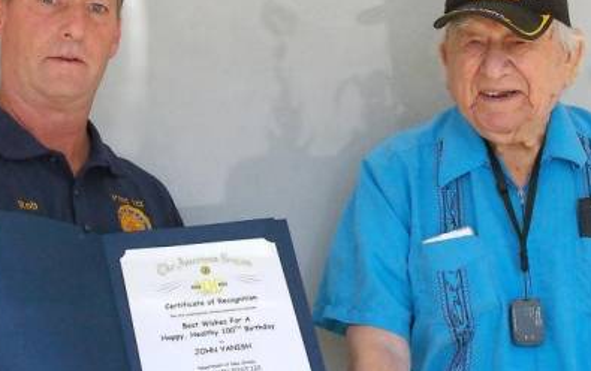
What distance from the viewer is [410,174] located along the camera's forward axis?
226cm

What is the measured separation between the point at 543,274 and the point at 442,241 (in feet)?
0.72

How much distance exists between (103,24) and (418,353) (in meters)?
0.94

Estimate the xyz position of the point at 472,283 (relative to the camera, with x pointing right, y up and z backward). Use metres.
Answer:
(0.36, -0.20, -2.13)

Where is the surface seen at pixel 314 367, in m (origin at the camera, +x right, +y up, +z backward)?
(0.03, -0.32, -1.84)

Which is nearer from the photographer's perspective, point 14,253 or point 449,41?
point 14,253

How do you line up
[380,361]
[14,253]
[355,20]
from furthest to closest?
[355,20] → [380,361] → [14,253]

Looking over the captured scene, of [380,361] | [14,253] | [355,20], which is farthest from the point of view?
[355,20]

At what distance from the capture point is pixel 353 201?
229 centimetres

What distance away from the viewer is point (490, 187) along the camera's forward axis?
2.22 m

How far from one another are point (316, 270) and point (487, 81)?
661 millimetres

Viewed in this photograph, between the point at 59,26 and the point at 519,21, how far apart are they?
935 millimetres

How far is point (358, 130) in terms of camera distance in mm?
2599

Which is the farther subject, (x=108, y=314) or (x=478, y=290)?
(x=478, y=290)

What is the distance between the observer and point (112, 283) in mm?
1775

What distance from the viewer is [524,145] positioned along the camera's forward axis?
2272 mm

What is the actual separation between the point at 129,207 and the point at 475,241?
2.33 feet

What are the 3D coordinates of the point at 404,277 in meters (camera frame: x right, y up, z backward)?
(0.23, -0.19, -2.20)

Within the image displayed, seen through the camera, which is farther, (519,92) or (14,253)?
(519,92)

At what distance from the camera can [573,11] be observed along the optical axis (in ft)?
8.96

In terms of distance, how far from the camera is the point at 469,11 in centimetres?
218

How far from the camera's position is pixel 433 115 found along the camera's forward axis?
2653mm

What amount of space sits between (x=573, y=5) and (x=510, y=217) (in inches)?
32.4
